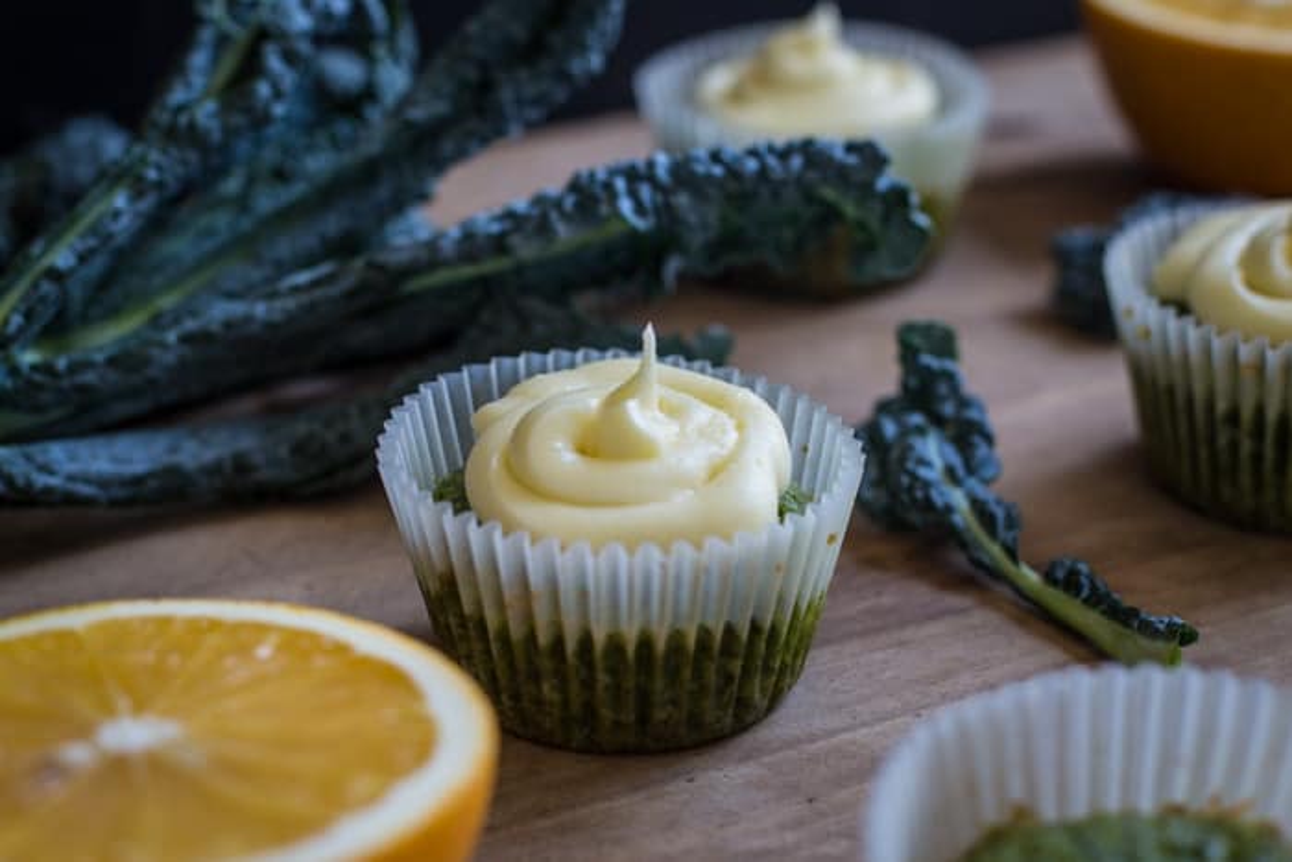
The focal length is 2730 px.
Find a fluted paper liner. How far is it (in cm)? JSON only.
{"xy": [617, 598], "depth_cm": 35.5}
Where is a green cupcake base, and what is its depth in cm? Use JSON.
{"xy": [626, 674], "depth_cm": 36.2}
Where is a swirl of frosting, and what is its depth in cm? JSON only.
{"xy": [628, 456], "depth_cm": 36.1}
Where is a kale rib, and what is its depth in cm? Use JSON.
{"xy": [962, 501], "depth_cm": 40.9}
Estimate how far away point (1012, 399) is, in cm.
45.8
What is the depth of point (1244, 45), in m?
0.482
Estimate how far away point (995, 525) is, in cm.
40.5
